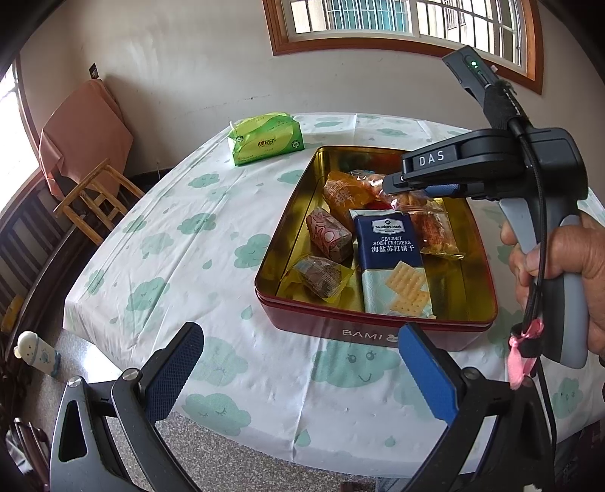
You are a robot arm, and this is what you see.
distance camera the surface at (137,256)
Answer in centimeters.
27.9cm
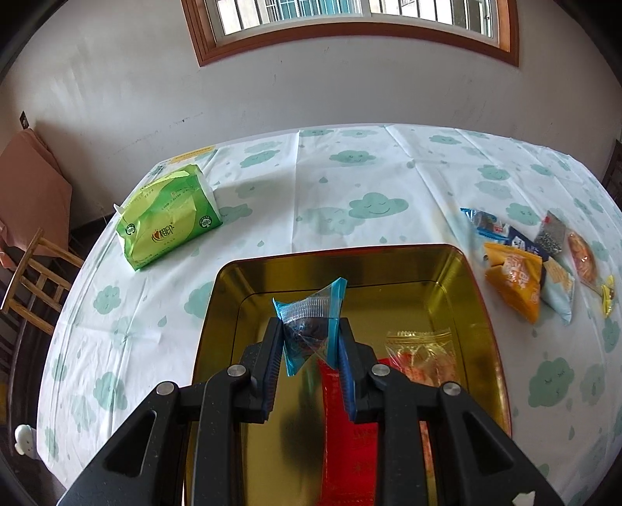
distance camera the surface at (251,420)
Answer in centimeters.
6.2cm
